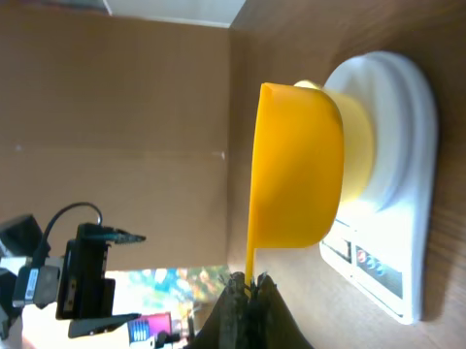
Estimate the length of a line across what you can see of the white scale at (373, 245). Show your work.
Physical size ≈ 21.7 cm
Edges: (375, 303), (382, 53)
Size in pixels = √((382 - 375)² + (303 - 53)²) = 250 px
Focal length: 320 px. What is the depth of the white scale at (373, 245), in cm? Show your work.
Depth = focal length × physical size / size in pixels = 320 × 21.7 / 250 = 27.8 cm
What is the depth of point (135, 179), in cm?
102.7
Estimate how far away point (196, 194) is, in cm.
107.9
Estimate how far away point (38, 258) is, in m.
0.410
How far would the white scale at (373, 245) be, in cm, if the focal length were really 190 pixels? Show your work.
Depth = focal length × physical size / size in pixels = 190 × 21.7 / 250 = 16.5 cm
